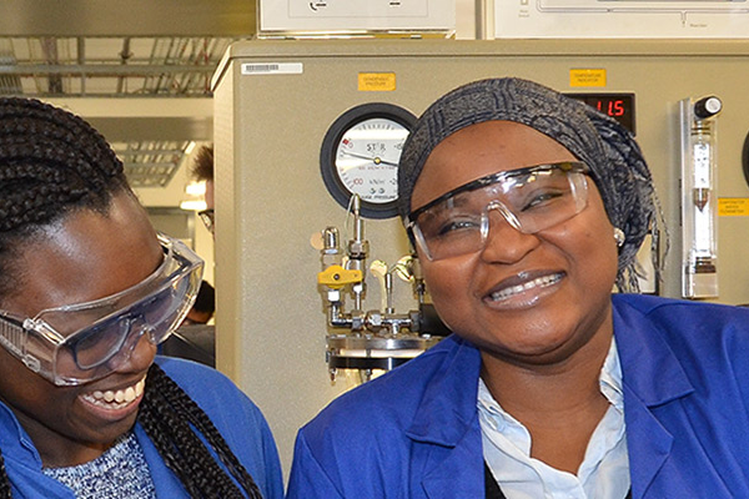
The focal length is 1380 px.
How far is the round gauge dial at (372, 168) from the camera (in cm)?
286.5
